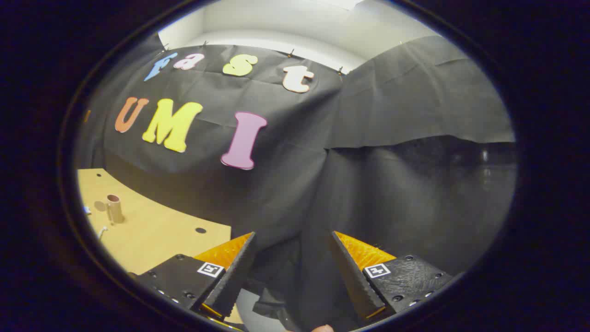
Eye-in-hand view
Given pixel (410, 112) and pixel (239, 189), return the one farther from the camera.

pixel (239, 189)

Between pixel (404, 153) and pixel (314, 240), what's the distance (cm)?

about 59.9 cm

Pixel (314, 240) vs pixel (302, 222): is the first one farther from the camera? True or false?

false

Report the depth value at pixel (271, 201). (in cm)

about 75.9 cm

